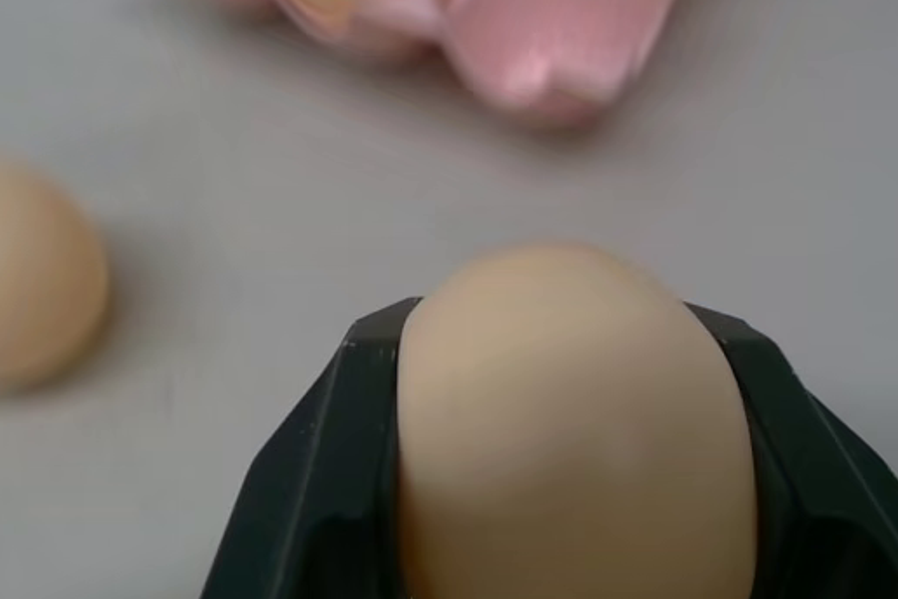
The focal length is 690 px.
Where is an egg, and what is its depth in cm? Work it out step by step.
Location: (575, 518)
Edge pixels: (401, 465), (751, 455)
Apparent span = √((751 − 401)² + (465 − 455)²) = 350 px
Actual span ≈ 3.3 cm
Depth = focal length × actual span / apparent span = 690 × 3.3 / 350 = 6.5 cm
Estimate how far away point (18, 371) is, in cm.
11.2
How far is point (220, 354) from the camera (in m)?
0.123
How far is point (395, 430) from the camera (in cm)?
6.5
